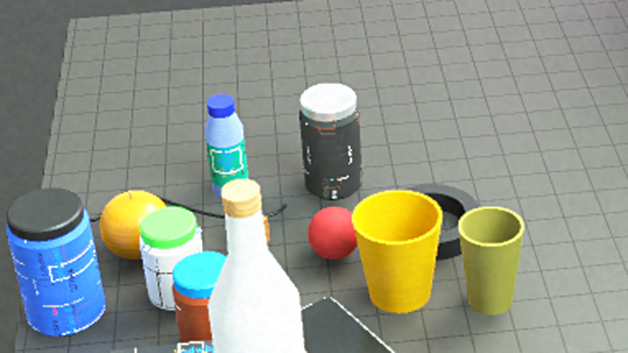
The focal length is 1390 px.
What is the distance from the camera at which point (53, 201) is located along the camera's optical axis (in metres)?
1.394

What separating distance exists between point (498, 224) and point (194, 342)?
0.329 meters

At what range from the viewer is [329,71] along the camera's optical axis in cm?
183.9

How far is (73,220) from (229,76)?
1.712 ft

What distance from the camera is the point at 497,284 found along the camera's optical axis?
1385mm

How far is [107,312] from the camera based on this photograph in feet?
4.793

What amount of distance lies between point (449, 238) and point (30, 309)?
0.441m

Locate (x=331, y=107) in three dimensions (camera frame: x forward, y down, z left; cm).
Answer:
(153.3, -7.6, -1.9)

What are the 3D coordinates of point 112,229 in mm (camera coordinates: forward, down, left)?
(1493, 56, 214)

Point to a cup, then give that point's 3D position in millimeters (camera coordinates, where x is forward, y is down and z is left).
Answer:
(398, 263), at (1377, 87, -84)

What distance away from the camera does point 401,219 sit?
4.737 feet

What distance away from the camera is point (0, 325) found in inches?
102.76

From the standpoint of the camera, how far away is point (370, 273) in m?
1.407

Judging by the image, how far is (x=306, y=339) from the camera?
1.392 metres

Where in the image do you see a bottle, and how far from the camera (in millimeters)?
[258,352], 1150 millimeters
